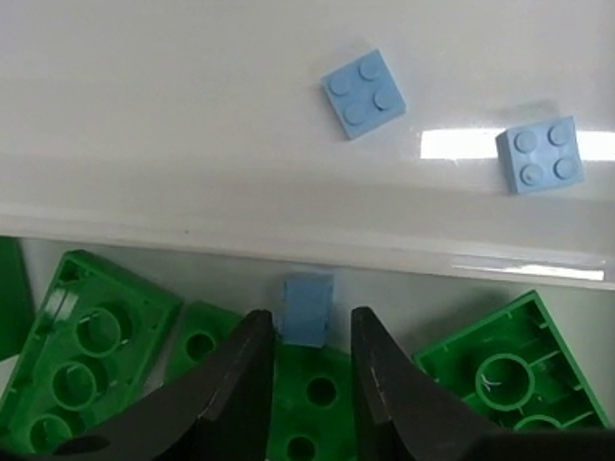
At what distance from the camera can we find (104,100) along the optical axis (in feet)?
0.570

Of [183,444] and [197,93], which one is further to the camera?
[197,93]

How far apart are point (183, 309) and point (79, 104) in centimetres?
6.3

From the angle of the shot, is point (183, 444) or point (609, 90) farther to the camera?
point (609, 90)

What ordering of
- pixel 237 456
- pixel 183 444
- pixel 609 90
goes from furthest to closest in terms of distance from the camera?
pixel 609 90
pixel 237 456
pixel 183 444

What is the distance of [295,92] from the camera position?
0.167m

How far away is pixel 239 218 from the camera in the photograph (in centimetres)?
17.0

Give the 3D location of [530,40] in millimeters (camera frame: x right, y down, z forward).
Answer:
(57, -48, 158)

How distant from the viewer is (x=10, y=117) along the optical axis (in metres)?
0.177

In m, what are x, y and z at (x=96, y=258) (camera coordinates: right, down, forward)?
(-0.055, 0.007, 0.167)

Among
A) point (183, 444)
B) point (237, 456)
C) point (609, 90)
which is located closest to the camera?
point (183, 444)

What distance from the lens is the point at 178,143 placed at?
6.76 inches

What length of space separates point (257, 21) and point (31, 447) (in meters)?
0.127

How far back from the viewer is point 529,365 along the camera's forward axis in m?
0.142

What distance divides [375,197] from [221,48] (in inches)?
2.23

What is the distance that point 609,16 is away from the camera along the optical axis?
6.12 inches

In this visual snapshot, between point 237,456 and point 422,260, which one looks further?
point 422,260

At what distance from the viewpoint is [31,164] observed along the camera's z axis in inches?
6.98

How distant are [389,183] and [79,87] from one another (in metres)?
0.088

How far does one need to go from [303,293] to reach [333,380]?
2.3cm

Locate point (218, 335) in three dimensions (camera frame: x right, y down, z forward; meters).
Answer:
(-0.022, 0.026, 0.160)

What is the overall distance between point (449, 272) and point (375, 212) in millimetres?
26

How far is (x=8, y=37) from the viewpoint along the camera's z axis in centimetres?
17.6
